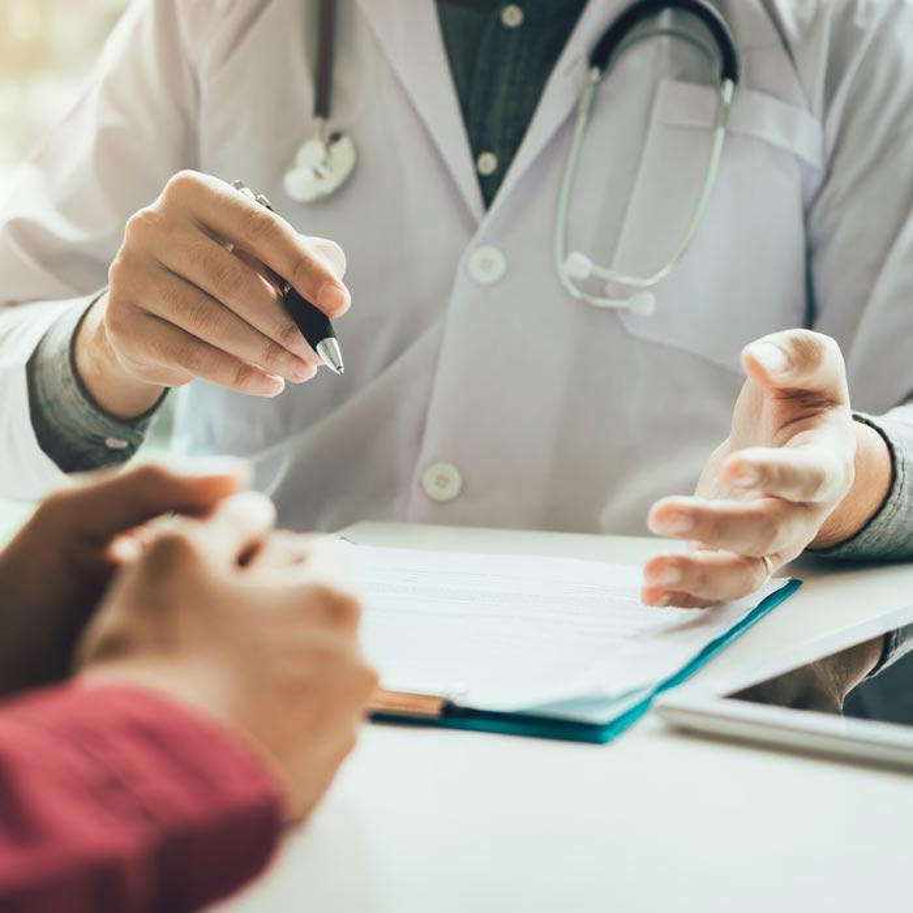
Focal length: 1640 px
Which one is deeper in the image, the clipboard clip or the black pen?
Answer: Farther: the black pen
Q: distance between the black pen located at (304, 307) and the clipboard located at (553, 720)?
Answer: ~339 millimetres
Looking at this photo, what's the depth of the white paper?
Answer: Maybe 896 millimetres.
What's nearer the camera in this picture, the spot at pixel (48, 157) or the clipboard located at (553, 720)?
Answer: Pretty sure it's the clipboard located at (553, 720).
